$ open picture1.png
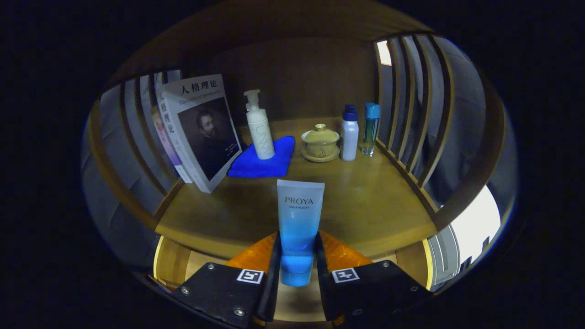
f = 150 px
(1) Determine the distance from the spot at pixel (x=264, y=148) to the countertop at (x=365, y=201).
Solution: ~23.7 cm
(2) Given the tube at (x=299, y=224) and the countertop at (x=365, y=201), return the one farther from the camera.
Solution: I'd go with the countertop.
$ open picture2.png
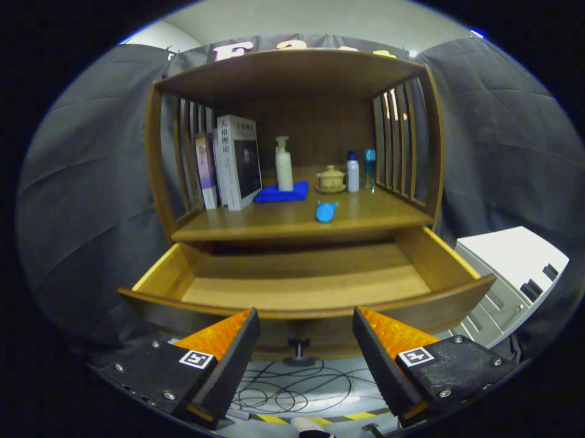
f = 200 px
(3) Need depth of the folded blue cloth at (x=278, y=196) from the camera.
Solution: Somewhere near 51.3 cm.
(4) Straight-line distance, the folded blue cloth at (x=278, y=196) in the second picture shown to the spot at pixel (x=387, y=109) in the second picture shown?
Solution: 42.8 cm
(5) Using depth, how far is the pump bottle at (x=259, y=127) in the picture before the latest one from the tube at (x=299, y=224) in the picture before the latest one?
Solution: 25.0 cm or so.
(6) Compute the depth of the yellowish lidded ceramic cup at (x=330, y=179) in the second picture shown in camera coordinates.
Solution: About 51.9 cm.
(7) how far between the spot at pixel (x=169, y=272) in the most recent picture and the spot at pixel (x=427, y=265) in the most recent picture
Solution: Straight line: 47.4 cm.
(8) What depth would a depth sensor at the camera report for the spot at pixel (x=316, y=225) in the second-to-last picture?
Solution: The camera is 11.2 cm from the spot at pixel (x=316, y=225) in the second-to-last picture.
